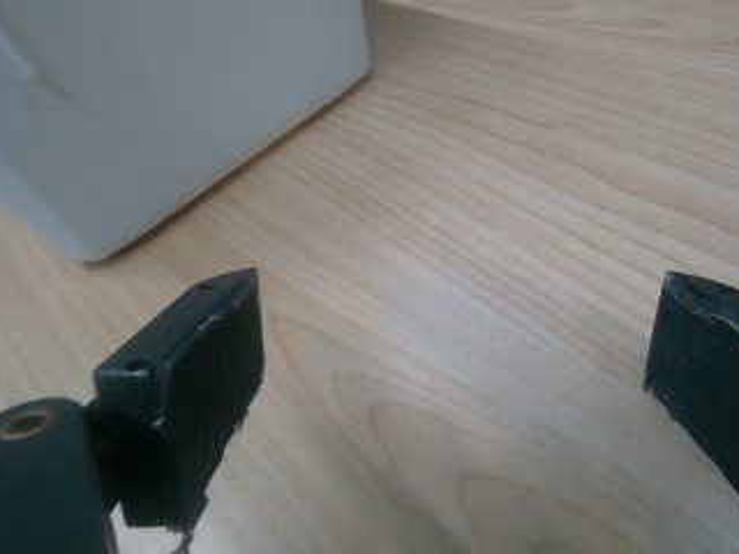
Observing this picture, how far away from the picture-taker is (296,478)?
128mm

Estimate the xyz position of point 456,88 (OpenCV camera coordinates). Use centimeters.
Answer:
(3.9, -8.5, 22.3)

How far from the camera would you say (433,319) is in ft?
0.491

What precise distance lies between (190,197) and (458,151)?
105mm

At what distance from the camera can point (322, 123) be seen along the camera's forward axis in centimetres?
22.5

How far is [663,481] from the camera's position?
11.0cm

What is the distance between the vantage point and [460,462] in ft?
0.401

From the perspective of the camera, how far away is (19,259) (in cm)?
20.5

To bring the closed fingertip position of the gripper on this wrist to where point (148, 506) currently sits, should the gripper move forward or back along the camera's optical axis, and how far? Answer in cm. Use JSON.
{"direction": "back", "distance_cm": 4.1}

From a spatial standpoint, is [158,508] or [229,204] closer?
[158,508]

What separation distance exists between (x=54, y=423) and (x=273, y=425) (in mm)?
80

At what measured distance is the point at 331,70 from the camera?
0.216 metres

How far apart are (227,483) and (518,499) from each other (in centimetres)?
7.3

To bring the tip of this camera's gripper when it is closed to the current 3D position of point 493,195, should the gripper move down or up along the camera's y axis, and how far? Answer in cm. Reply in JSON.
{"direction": "up", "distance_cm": 3.6}

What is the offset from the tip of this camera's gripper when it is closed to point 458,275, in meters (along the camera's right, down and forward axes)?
(0.011, -0.007, 0.046)

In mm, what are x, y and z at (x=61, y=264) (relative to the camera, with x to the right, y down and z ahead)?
(-116, -5, 198)

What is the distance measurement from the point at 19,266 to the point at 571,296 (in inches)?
7.99

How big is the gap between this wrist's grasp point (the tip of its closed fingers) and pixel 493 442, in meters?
0.040

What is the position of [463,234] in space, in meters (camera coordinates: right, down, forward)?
(0.032, -0.014, 0.168)

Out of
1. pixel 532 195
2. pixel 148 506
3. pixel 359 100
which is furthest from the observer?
pixel 359 100

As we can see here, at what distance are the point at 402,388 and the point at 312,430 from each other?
1.04 inches

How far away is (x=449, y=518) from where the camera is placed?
0.377 ft

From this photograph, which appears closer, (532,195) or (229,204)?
(532,195)

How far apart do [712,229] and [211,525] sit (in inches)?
6.54

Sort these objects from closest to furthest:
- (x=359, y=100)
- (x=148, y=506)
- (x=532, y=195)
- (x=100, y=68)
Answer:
(x=148, y=506), (x=100, y=68), (x=532, y=195), (x=359, y=100)

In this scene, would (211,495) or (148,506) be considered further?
(211,495)

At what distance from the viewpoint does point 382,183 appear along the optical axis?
0.630 feet
